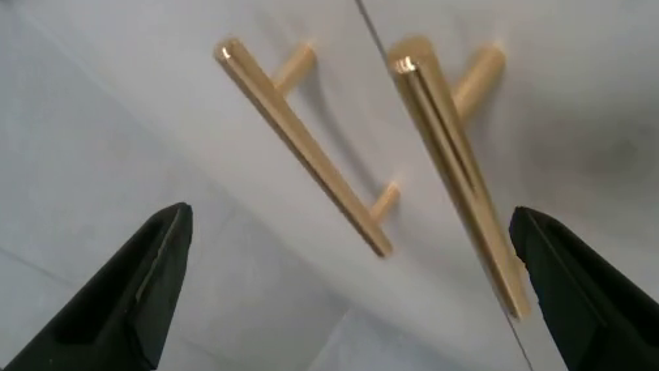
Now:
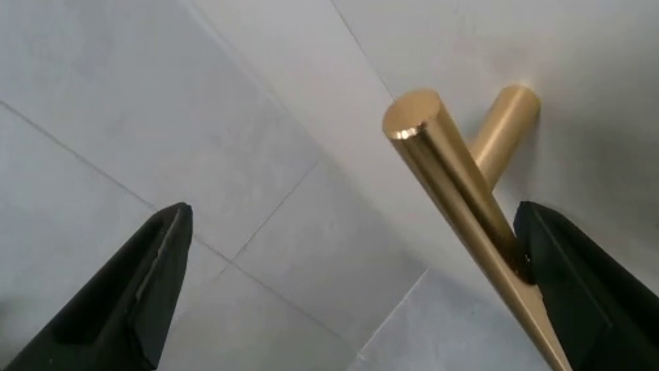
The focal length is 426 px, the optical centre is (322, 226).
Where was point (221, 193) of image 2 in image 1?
hidden
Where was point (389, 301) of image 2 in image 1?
[318, 340]
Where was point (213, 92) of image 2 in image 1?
[119, 152]
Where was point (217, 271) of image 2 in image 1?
hidden
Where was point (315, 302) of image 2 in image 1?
[243, 351]
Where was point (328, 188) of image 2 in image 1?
[247, 238]
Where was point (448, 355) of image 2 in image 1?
out of view
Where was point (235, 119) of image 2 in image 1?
[145, 178]
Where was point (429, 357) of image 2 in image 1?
out of view
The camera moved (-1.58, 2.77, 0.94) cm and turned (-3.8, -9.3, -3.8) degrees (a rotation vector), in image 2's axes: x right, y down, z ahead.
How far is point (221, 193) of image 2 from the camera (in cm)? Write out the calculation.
In image 1: hidden, so can't triangulate
Depth by eye ≈ 56.6 cm
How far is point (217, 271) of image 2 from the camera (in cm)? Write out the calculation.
In image 1: hidden, so can't triangulate
Depth by eye ≈ 62.3 cm
